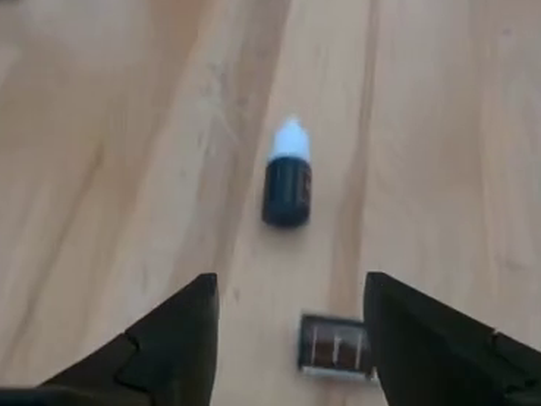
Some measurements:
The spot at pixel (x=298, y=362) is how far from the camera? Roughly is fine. 16 centimeters
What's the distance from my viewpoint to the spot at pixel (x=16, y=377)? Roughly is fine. 16 centimeters
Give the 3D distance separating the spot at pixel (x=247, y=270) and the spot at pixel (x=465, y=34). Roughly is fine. 16 centimeters
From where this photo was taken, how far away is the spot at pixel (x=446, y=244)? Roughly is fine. 18 centimeters
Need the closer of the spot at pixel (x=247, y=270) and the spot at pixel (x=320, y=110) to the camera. the spot at pixel (x=247, y=270)
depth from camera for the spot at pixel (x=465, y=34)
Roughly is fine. 24 centimeters
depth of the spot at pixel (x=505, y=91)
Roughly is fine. 22 centimeters
